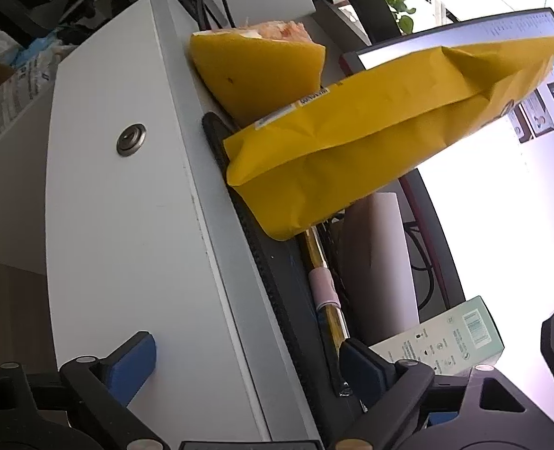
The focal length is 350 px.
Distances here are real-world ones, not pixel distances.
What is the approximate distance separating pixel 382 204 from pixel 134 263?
0.202 meters

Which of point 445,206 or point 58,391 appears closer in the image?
point 58,391

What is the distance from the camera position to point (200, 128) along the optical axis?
0.585 ft

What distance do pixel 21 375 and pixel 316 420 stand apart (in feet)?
0.376

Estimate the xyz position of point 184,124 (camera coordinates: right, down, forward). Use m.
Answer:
(-0.046, -0.052, 0.171)

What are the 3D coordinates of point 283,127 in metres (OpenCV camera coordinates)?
(0.003, -0.044, 0.156)

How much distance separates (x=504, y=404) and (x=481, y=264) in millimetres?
290

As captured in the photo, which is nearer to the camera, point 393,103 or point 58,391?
point 58,391

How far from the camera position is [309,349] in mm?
154

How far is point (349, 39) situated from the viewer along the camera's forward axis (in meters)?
0.715

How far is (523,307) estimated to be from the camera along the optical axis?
31.3cm

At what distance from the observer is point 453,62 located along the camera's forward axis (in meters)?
0.138

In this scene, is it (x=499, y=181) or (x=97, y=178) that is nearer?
(x=97, y=178)

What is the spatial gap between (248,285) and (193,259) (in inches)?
0.98

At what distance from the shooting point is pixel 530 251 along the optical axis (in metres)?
0.314

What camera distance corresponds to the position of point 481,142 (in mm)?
326

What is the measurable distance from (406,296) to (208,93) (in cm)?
22.1

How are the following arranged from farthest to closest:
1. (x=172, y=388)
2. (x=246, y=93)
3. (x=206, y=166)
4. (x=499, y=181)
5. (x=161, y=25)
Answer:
(x=499, y=181), (x=161, y=25), (x=246, y=93), (x=206, y=166), (x=172, y=388)

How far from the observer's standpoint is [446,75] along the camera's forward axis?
0.455ft

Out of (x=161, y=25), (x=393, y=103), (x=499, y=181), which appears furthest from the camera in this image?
(x=499, y=181)

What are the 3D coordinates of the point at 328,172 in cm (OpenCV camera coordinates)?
(2.4, -2.4, 16.0)

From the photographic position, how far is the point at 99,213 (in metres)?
0.168

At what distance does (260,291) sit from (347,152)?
2.80 inches
